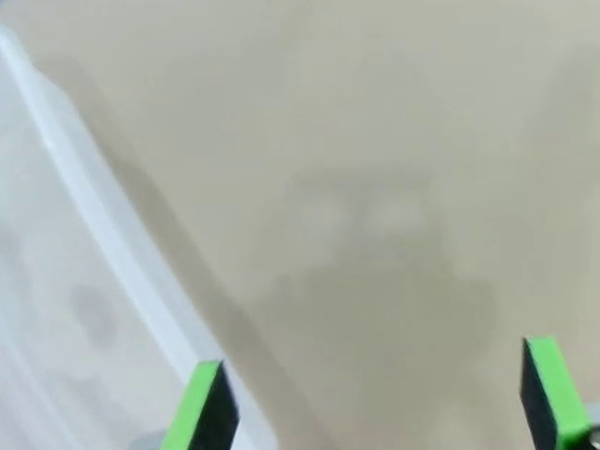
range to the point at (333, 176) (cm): 31.9
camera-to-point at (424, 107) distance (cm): 31.2
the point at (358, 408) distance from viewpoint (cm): 31.6
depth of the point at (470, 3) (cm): 30.8
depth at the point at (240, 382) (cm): 32.5
